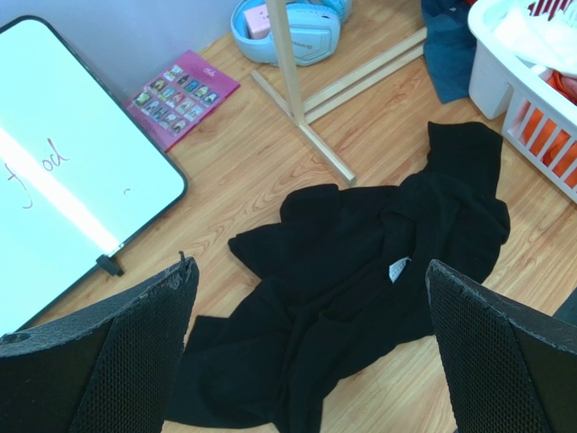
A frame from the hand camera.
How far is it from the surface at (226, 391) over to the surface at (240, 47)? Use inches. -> roughly 21.6 inches
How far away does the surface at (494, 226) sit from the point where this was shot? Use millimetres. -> roughly 435 millimetres
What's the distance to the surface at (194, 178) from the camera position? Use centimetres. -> roughly 61.3 centimetres
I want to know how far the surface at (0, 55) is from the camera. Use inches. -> roughly 20.1 inches
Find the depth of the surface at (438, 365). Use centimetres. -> roughly 44.4 centimetres
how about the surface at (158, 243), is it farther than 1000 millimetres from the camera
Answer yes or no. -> no
